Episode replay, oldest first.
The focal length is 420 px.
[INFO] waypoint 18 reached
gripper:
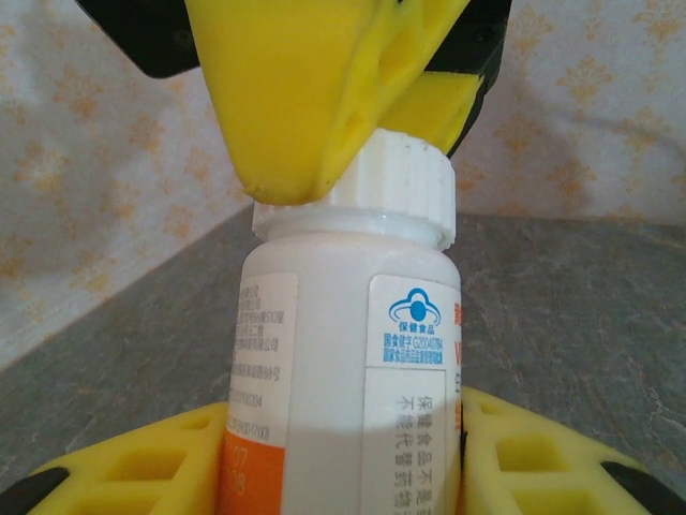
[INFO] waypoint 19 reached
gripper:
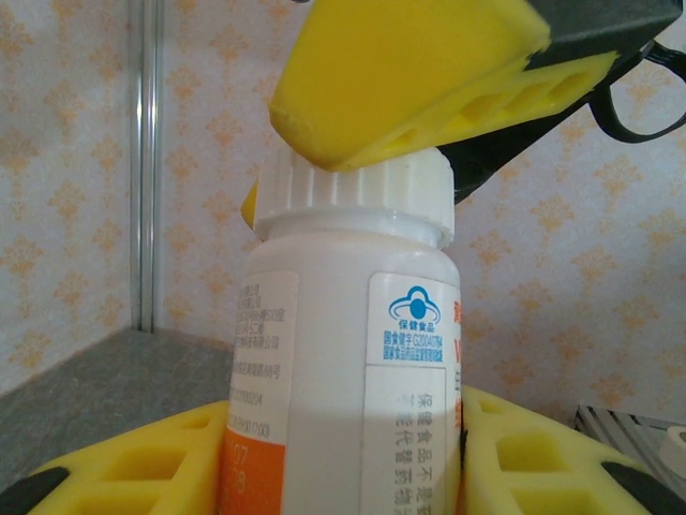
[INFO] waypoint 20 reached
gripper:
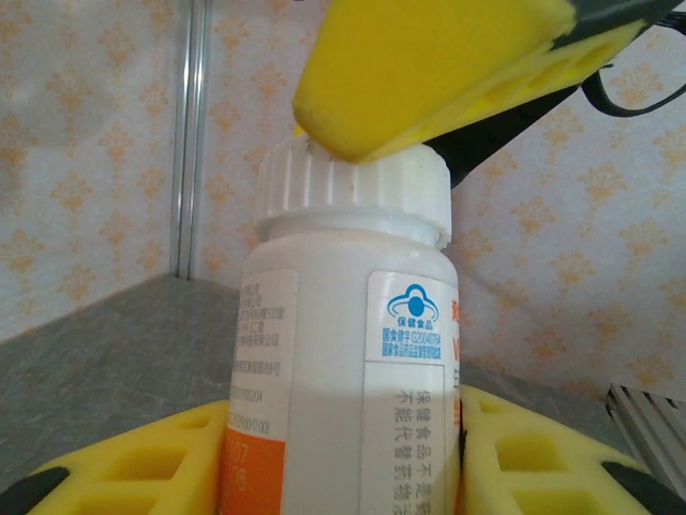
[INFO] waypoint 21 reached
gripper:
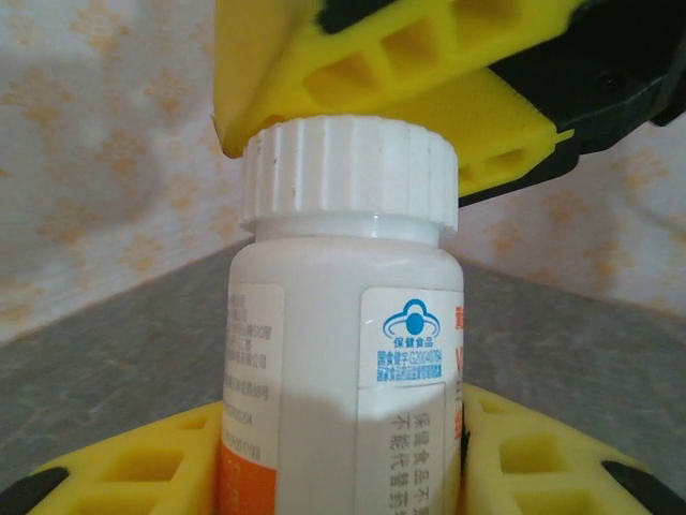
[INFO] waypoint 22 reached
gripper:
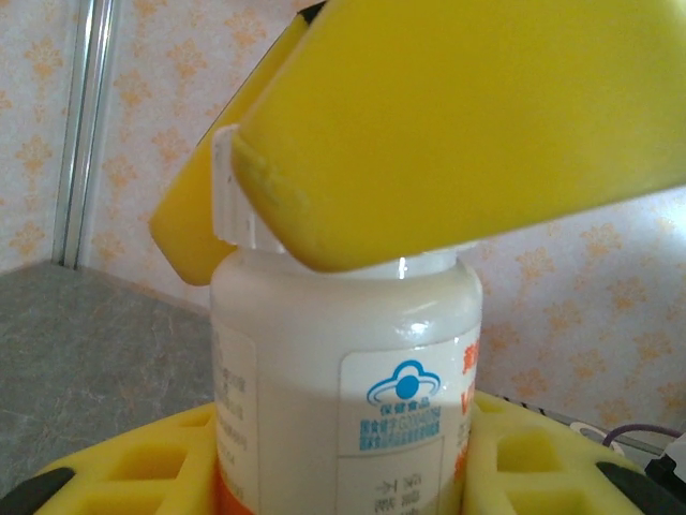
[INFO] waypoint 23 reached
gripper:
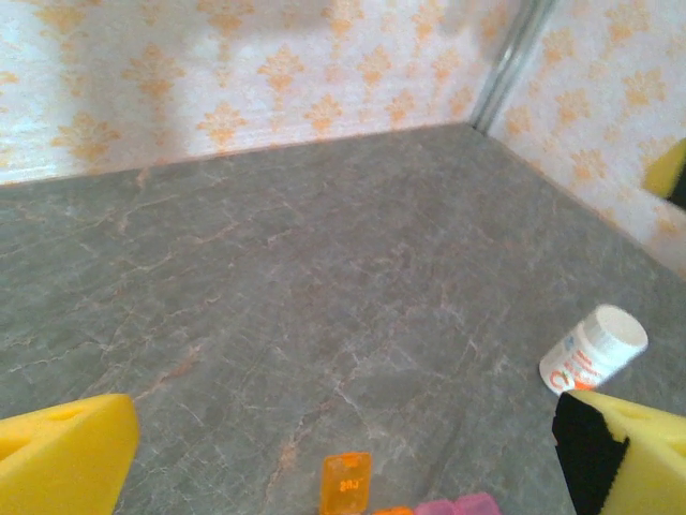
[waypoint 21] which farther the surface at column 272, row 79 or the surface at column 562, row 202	the surface at column 562, row 202
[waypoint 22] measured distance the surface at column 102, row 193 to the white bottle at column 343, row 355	0.718 metres
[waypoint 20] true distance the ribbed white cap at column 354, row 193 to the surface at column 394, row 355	0.027 metres
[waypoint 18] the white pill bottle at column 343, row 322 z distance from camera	0.064 metres
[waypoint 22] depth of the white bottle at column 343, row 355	0.053 metres
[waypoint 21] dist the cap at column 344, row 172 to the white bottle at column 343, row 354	0.027 metres
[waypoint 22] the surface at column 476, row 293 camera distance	0.062 metres
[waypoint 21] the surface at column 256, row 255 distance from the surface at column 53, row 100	0.450 metres
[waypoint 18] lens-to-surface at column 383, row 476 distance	0.060 metres
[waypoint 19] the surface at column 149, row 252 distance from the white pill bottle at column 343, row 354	0.719 metres
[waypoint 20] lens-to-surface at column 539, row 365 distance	0.645 metres
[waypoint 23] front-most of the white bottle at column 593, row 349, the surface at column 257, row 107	the white bottle at column 593, row 349
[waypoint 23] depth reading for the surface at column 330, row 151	0.572 metres
